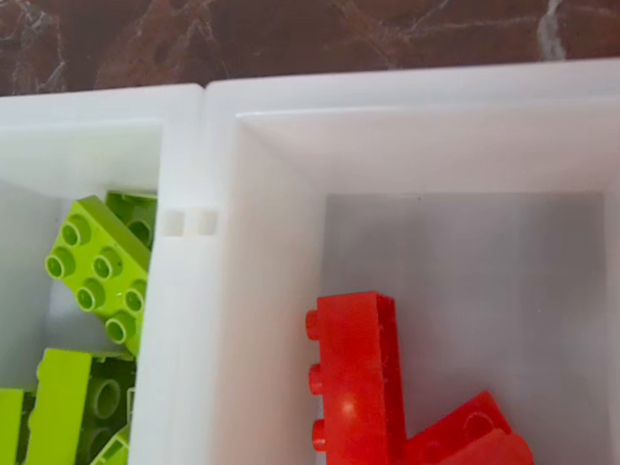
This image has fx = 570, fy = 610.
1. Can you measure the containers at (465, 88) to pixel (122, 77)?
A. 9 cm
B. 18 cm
B.
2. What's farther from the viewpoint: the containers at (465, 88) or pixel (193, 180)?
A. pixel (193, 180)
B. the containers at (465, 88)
A.
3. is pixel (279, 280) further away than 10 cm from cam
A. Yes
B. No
A.
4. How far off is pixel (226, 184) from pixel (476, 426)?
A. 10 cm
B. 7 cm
A.
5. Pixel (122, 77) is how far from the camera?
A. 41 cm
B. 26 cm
B.
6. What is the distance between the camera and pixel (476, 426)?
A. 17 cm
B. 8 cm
A.
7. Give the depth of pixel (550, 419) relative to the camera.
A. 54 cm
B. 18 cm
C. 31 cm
B.
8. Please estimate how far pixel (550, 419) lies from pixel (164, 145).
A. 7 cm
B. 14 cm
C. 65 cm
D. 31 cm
B.
